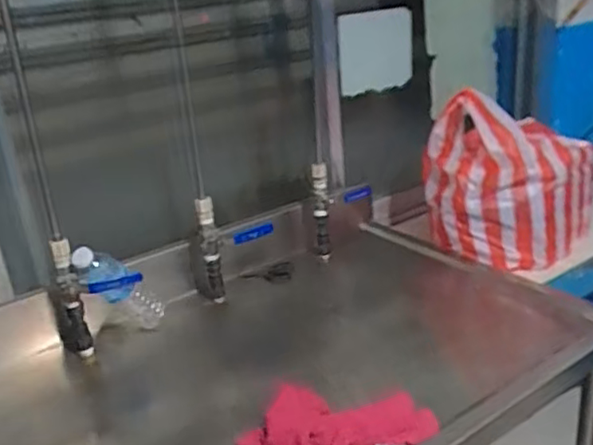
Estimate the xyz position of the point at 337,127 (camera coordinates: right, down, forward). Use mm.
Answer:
(84, -192, 1258)

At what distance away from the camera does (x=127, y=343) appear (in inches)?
43.53

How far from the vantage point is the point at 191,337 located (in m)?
1.17

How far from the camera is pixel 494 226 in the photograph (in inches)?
48.12

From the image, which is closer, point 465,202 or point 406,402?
point 406,402

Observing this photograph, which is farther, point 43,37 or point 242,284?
point 43,37

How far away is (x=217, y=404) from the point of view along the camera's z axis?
92.2 centimetres

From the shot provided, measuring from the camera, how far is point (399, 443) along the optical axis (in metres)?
0.79

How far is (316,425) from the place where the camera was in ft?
2.65

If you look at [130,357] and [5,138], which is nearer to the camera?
[5,138]

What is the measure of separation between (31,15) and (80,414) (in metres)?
1.04

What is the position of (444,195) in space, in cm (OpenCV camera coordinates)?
(29.7, -5.4, 123.9)

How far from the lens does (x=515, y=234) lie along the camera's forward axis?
3.956ft

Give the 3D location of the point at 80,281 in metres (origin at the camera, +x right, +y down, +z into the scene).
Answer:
(-0.346, 0.094, 0.990)

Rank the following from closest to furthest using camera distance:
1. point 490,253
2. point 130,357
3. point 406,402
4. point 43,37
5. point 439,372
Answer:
point 406,402 < point 439,372 < point 130,357 < point 490,253 < point 43,37

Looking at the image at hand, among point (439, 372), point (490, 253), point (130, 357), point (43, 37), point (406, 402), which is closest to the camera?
point (406, 402)

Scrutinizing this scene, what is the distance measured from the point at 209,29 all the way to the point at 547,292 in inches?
40.07

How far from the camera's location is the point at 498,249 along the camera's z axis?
4.083 ft

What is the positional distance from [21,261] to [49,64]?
585mm

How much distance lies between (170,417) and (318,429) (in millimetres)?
240

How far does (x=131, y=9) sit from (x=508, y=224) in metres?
0.91

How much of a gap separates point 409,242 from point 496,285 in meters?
0.20

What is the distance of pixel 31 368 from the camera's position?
106.8 cm
